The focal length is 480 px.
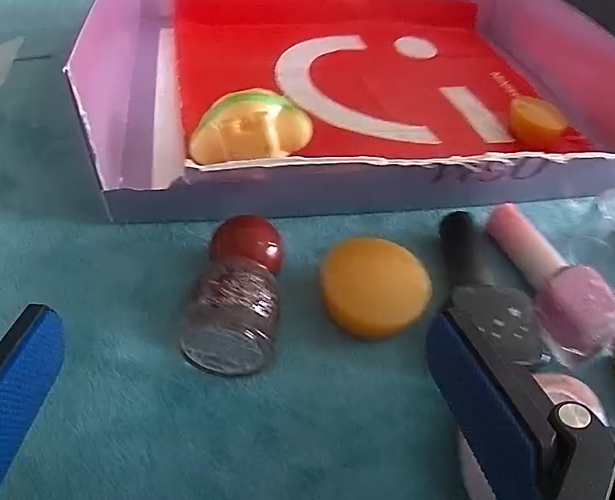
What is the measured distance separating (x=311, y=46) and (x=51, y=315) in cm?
26.8

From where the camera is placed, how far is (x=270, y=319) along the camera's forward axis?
5.55 inches

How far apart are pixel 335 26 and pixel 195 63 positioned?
0.12 metres

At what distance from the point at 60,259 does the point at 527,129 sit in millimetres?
250

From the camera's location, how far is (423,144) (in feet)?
0.81

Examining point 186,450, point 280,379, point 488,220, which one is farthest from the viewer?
point 488,220

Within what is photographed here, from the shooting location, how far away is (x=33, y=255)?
161 mm

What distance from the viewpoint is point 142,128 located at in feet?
0.73

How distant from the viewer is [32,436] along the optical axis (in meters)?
0.12

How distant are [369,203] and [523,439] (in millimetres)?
133

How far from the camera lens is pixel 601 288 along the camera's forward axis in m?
0.17

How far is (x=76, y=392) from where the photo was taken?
5.15 inches

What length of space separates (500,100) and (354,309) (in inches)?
8.62

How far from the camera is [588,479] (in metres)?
0.06

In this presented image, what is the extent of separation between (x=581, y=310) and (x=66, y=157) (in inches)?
8.97

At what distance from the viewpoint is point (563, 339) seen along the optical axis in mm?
162

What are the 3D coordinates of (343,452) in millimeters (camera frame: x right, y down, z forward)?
(12, 60, 134)

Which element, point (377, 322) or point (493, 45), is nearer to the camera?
point (377, 322)

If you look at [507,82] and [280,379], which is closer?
[280,379]

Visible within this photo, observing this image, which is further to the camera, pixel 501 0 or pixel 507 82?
pixel 501 0

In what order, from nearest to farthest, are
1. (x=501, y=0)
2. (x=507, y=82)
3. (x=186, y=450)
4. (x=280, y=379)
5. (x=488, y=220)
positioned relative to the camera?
1. (x=186, y=450)
2. (x=280, y=379)
3. (x=488, y=220)
4. (x=507, y=82)
5. (x=501, y=0)

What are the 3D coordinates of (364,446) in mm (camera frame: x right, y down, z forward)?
(18, 59, 137)

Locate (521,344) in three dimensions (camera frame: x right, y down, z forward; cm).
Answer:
(7.0, 3.2, 14.6)
